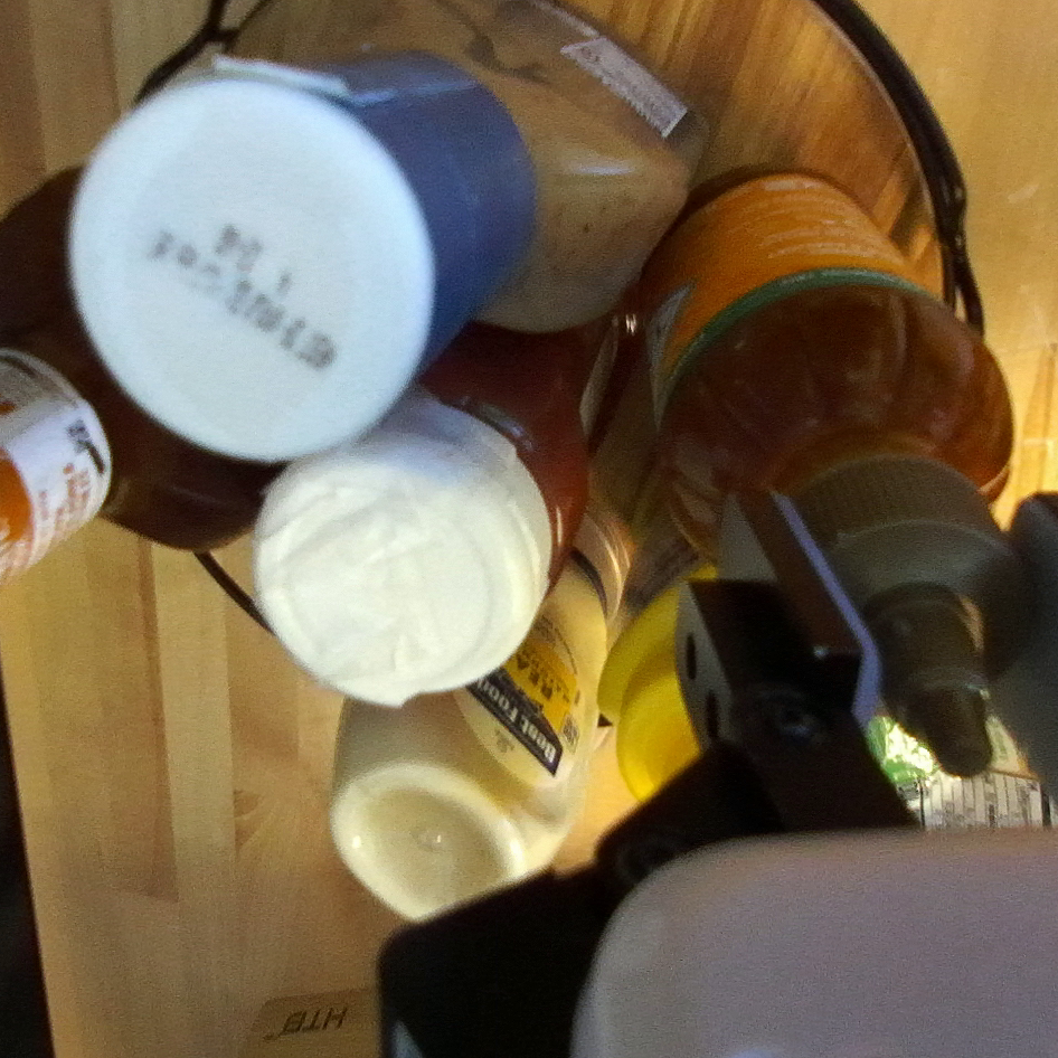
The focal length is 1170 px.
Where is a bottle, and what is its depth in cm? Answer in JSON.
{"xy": [413, 531], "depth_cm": 20.0}
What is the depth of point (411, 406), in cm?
20.6
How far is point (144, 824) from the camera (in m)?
0.493
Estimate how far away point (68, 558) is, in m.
0.449
